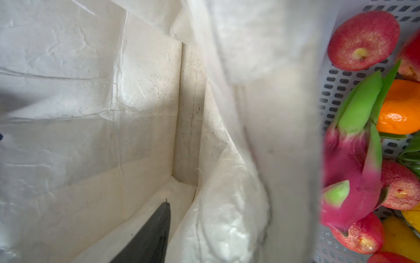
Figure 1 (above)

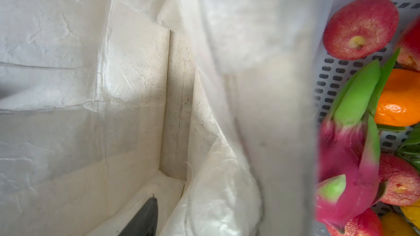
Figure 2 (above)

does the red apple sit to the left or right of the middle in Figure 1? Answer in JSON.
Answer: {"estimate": "right"}
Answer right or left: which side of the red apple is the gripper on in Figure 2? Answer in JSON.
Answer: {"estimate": "left"}
